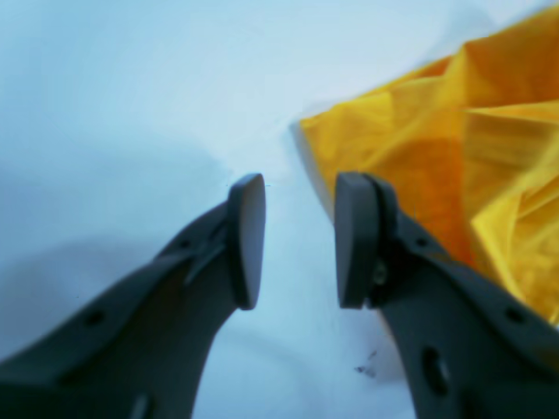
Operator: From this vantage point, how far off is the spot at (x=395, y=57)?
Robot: 19.1 cm
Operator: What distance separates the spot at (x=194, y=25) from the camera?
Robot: 18.6 cm
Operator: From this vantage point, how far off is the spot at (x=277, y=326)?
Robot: 19.1 cm
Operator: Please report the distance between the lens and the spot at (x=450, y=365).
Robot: 6.3 cm
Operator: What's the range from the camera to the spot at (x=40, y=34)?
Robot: 18.2 cm
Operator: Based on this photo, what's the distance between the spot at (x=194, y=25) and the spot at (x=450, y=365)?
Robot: 20.3 cm
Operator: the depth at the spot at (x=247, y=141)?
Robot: 18.8 cm
